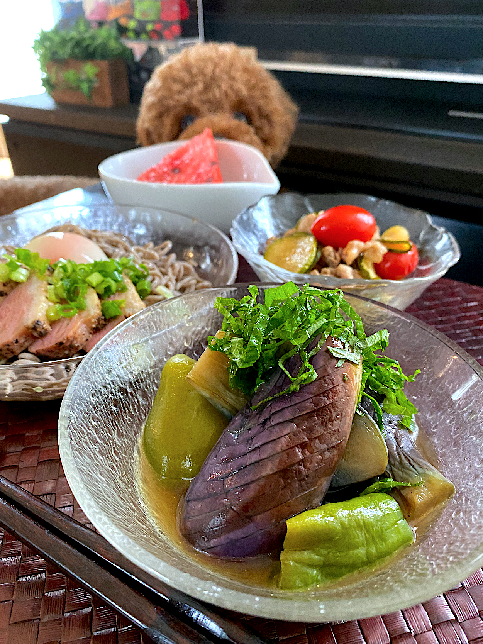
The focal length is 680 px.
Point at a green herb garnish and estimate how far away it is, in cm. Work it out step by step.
Location: (297, 334)
Edges: (216, 307), (415, 375)
Apparent span = sqrt((415 - 216)**2 + (375 - 307)**2) = 210 px
Real span ~ 8.3 cm
Distance from the camera = focal length * real span / apparent span = 680 * 8.3 / 210 = 26.9 cm
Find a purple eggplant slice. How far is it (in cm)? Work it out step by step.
Location: (271, 461)
Edges: (201, 550), (348, 362)
Apparent span = sqrt((348 - 201)**2 + (550 - 362)**2) = 239 px
Real span ~ 8.5 cm
Distance from the camera = focal length * real span / apparent span = 680 * 8.5 / 239 = 24.2 cm
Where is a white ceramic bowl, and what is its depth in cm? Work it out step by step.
Location: (197, 195)
Edges: (101, 179), (279, 185)
Apparent span = sqrt((279 - 101)**2 + (185 - 179)**2) = 178 px
Real span ~ 12.2 cm
Distance from the camera = focal length * real span / apparent span = 680 * 12.2 / 178 = 46.6 cm
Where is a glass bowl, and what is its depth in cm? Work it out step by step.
Location: (384, 216)
Edges: (232, 225), (458, 260)
Apparent span = sqrt((458 - 232)**2 + (260 - 225)**2) = 229 px
Real span ~ 13.9 cm
Distance from the camera = focal length * real span / apparent span = 680 * 13.9 / 229 = 41.3 cm
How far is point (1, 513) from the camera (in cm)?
26.3
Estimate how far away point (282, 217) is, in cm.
44.3
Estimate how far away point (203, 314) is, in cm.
31.6
